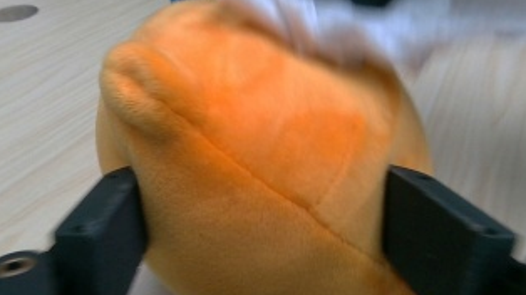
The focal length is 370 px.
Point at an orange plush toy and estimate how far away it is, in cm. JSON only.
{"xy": [258, 134], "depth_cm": 7.7}
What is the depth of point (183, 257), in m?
0.083
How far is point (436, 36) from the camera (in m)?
0.094
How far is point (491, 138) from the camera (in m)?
0.228
